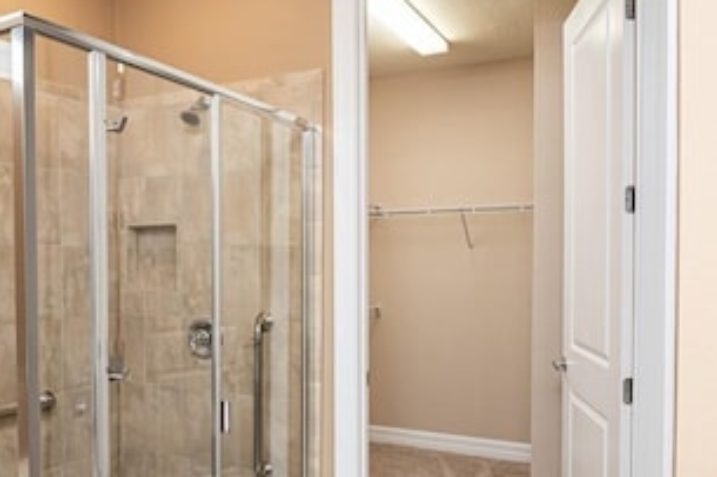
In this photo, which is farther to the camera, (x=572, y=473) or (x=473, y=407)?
(x=473, y=407)

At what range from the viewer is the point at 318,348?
244cm

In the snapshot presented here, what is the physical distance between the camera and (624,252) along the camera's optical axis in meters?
2.21

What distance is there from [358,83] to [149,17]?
1043 mm

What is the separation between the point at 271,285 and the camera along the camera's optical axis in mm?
2381

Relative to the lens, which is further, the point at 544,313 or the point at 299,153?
the point at 544,313

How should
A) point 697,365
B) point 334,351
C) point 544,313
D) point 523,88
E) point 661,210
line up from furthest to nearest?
point 523,88
point 544,313
point 334,351
point 661,210
point 697,365

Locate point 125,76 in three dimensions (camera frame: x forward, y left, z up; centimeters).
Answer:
(179, 66, 45)

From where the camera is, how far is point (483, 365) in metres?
4.70

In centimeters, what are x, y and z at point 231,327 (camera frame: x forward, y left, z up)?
(222, 44, -31)

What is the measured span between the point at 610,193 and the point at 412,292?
2627mm

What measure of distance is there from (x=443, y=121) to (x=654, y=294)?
9.75 feet

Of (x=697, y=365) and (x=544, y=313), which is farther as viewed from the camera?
(x=544, y=313)

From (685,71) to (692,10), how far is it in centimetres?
11

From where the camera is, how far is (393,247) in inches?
194

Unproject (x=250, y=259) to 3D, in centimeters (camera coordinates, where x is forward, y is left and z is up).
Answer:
(231, 39, -8)

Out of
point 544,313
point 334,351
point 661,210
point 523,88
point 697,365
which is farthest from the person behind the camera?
point 523,88

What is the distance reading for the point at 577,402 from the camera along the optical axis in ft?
8.78

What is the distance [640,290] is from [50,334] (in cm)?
169

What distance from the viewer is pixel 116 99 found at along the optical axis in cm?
177

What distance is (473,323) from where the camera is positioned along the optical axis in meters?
4.73

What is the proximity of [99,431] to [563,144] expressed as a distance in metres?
2.41

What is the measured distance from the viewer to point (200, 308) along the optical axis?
215 cm
